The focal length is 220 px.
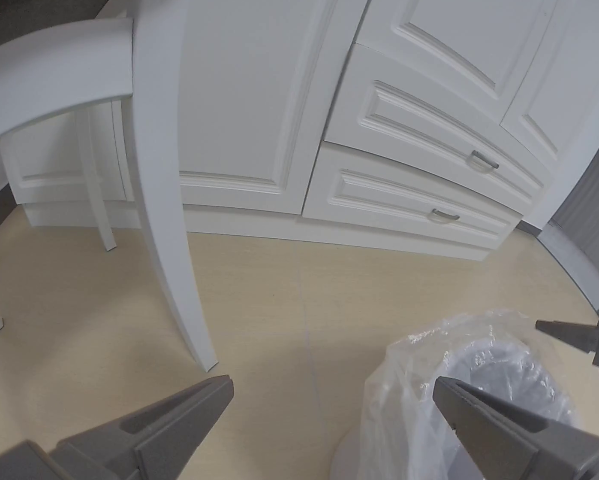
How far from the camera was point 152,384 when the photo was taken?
0.848 ft

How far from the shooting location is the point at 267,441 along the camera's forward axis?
23.0 cm

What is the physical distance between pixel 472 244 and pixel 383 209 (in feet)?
1.395

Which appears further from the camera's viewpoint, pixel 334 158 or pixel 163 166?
pixel 334 158

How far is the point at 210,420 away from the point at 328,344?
0.335 metres

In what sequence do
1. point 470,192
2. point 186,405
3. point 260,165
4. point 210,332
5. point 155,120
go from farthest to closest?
point 470,192
point 260,165
point 210,332
point 155,120
point 186,405

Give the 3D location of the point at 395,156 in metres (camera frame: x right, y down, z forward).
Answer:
(0.196, -0.182, 0.433)

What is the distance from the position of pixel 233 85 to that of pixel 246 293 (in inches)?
14.79

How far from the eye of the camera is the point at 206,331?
0.240 m

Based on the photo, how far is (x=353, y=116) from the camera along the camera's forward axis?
382 millimetres

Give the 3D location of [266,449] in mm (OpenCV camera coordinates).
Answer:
(-55, 278, 221)

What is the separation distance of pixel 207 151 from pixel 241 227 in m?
0.195

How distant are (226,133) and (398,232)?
19.55 inches

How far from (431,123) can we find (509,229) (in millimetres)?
599

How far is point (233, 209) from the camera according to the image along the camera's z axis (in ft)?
1.658

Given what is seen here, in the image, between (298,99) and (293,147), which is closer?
(298,99)

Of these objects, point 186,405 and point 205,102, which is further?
point 205,102

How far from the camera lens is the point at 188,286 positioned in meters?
0.183

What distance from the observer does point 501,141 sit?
1.300 feet

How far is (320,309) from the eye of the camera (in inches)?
16.96

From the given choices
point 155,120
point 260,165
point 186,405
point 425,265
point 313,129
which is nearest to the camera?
point 186,405

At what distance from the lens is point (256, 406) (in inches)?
10.56

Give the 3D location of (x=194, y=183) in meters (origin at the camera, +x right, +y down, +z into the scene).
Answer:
(-0.221, -0.122, 0.449)
